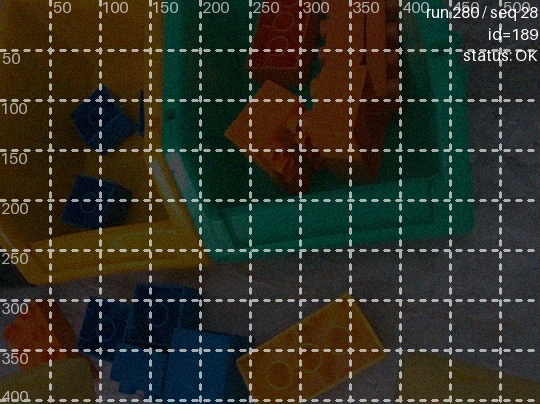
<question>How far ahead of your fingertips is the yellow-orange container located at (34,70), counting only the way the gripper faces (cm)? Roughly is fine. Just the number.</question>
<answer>23</answer>
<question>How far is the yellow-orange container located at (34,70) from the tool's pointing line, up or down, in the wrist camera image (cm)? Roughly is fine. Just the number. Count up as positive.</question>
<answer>+2</answer>
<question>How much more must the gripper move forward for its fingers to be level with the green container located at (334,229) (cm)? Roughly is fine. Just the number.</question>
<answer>11</answer>
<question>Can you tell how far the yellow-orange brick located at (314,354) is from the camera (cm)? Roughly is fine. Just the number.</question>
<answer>22</answer>
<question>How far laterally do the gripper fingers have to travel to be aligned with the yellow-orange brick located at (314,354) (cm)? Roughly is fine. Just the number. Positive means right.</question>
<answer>+3</answer>
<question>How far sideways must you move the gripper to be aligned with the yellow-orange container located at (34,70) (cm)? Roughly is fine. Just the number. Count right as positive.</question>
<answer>-13</answer>
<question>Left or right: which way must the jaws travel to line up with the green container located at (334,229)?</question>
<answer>right</answer>
